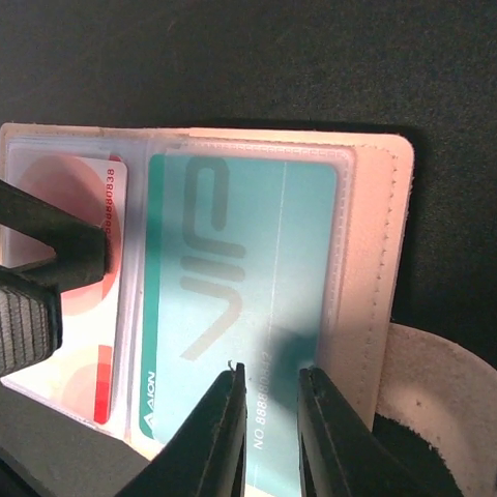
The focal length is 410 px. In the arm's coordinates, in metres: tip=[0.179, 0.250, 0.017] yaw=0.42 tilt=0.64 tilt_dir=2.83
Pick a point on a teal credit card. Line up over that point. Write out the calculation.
Teal credit card: at (244, 280)
Spot straight below the gripper: (283, 382)
Offset right in the picture ≈ -0.011 m
Offset up in the picture ≈ 0.026 m
Picture right, in the arm's axes = (cos(yaw), sin(yaw)) = (cos(0.42), sin(0.42)) = (0.913, 0.408)
Picture up, in the arm's axes = (-sin(yaw), cos(yaw)) = (-0.408, 0.913)
Move = offset right × picture right + offset up × picture up = -0.011 × (0.913, 0.408) + 0.026 × (-0.408, 0.913) = (-0.021, 0.019) m
New position = tip + move = (0.179, 0.250) + (-0.021, 0.019) = (0.158, 0.269) m
Length of the move = √((-0.021)² + 0.019²) = 0.028 m
Lined up before the move (within 0.02 m)? 0.028 ≥ 0.02, so no
